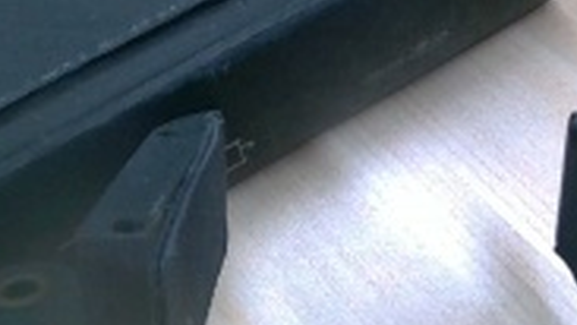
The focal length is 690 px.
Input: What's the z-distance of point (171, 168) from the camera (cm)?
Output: 8 centimetres.
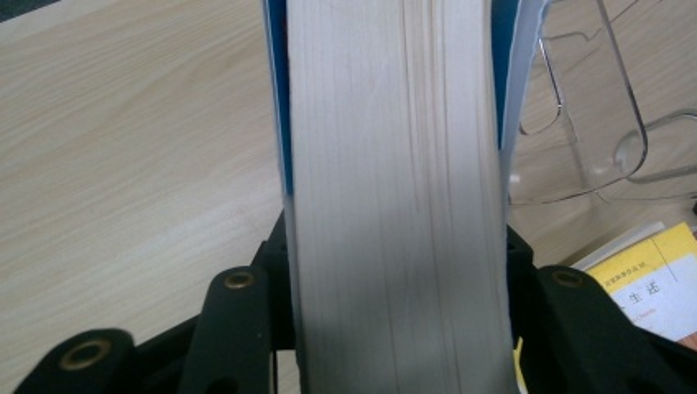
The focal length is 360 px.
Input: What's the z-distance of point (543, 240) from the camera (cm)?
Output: 31 centimetres.
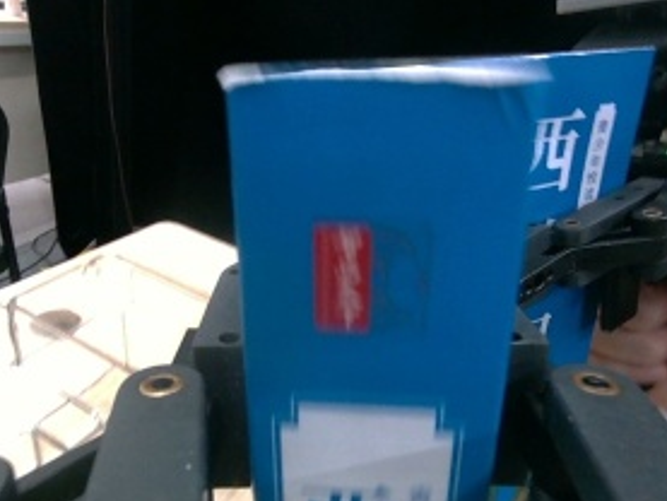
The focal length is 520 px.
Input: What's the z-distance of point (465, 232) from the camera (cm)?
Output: 6 centimetres.
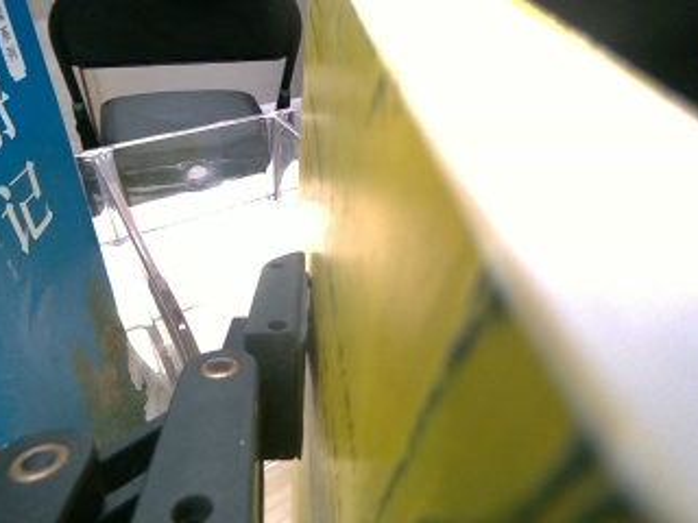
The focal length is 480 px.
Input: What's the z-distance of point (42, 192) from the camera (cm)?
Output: 15 centimetres.
